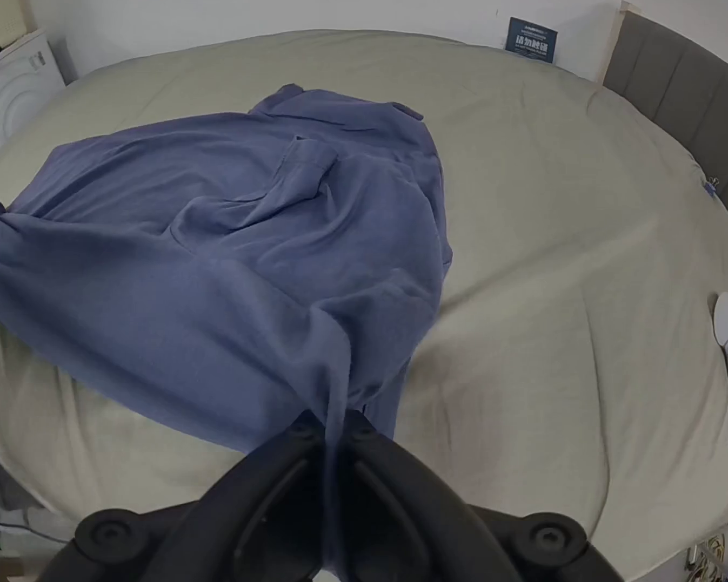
* **Euclidean the point at (474, 476)–the point at (278, 99) (cm):** 40.3
* **the point at (126, 380) depth value (cm):** 15.1
* **the point at (474, 476) observed depth (cm):** 15.3
* **the point at (522, 318) distance to camera (cm):** 20.8
* **true distance the point at (479, 445) to the point at (126, 380) (cm):** 22.3
* **less depth (the point at (278, 99) vs the point at (404, 246)):** point at (404, 246)
* **depth to the point at (117, 467) (cm):** 13.3
* **lens-to-point at (479, 445) distance (cm):** 16.3
